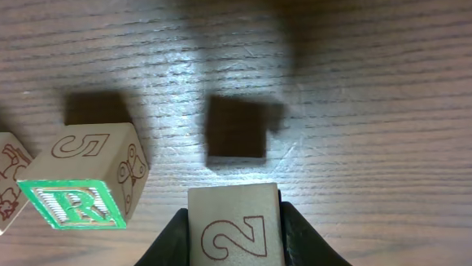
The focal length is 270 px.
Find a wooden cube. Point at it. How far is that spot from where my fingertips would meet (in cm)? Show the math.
Where the fingertips would meet: pixel (227, 227), depth ~ 9.5 cm
Wooden cube: pixel (82, 181), depth ~ 8.3 cm
Ahead = object depth - fingertip depth = 8.3 - 9.5 = -1.2 cm
Right of the fingertips ~ -4.6 cm
Down from the fingertips ~ -1.9 cm
Straight-line distance = sqrt(ahead**2 + right**2 + down**2) = sqrt((-1.2)**2 + (-4.6)**2 + (-1.9)**2) = 5.1 cm
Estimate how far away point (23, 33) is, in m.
0.086
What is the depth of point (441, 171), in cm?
11.4
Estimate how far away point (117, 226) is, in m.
0.097
